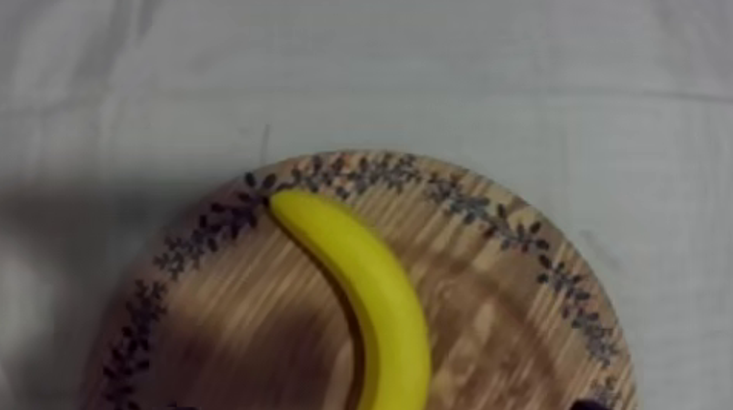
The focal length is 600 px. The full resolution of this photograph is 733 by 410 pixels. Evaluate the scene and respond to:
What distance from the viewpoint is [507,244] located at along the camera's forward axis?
35.0 centimetres

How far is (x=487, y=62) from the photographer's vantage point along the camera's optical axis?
0.381 meters

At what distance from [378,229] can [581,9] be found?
8.62 inches

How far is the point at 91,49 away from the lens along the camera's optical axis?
0.351 meters

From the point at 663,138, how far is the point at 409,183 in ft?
0.617

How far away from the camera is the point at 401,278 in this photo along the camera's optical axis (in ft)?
1.065

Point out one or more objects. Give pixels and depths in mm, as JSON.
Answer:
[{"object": "wooden board", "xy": [503, 357], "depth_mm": 339}]

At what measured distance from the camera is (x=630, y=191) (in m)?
0.371

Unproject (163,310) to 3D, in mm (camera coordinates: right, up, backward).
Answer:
(-117, -60, -327)

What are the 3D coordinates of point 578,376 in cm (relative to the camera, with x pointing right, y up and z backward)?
(12.9, -10.4, -33.6)

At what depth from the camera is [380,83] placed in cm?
37.3

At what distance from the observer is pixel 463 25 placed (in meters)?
0.385

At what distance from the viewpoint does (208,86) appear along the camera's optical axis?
0.360 m

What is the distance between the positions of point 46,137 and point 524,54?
0.317 m

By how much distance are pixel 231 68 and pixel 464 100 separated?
150 millimetres
